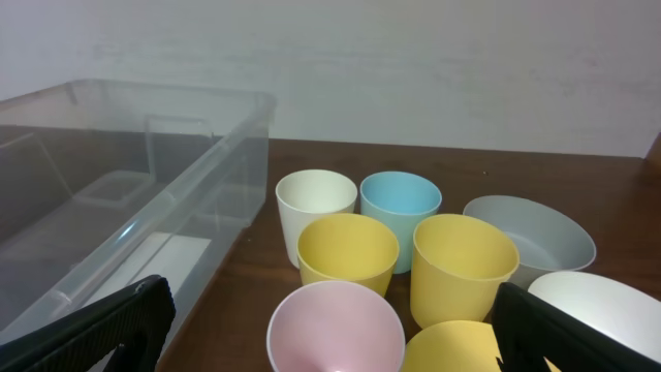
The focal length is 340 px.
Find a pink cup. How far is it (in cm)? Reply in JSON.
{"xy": [336, 331], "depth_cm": 23.0}
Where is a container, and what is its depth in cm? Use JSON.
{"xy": [134, 158], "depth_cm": 46.6}
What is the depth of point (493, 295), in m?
0.230
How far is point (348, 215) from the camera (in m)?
0.277
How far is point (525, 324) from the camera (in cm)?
7.8
